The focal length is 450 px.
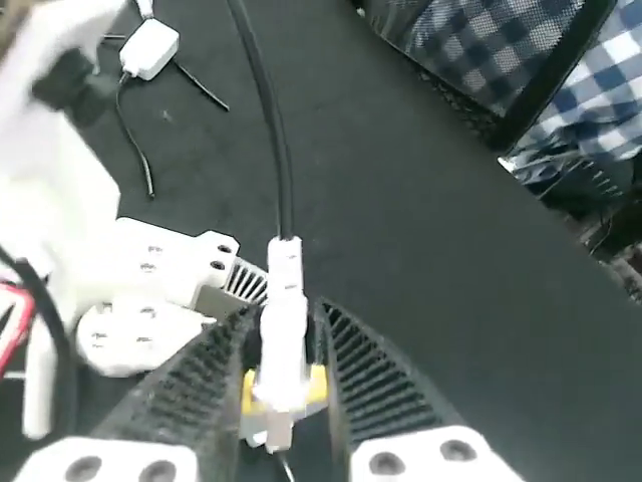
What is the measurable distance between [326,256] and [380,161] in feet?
0.425

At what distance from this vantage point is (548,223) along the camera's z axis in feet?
1.546

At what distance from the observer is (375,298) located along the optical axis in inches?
14.06

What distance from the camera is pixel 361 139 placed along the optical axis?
1.468 feet

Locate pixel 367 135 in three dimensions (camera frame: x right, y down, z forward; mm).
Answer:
(52, -99, 453)

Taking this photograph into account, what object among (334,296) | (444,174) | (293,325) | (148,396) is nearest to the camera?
(148,396)

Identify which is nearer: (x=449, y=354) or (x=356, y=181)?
(x=449, y=354)

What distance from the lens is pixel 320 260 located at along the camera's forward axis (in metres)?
0.359

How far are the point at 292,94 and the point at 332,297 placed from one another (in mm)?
215

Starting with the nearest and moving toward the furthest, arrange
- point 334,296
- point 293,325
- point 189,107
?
point 293,325 → point 334,296 → point 189,107

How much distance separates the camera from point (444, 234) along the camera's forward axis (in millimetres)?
417

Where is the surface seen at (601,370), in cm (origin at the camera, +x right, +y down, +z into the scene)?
(24.7, 11.7, 39.5)

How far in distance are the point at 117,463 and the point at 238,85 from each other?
0.405m

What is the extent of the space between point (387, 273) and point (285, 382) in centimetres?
26.6

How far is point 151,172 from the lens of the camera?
0.351m

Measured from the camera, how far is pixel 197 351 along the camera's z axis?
102 mm

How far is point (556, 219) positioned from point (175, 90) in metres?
0.399

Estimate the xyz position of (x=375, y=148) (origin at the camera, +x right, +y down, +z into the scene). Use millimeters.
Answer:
(59, -85, 447)

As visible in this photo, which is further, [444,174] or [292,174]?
[444,174]

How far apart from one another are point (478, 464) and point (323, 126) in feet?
1.293

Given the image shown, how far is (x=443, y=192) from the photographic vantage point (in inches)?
17.54

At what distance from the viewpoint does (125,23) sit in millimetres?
420

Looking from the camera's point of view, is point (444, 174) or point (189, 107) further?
point (444, 174)
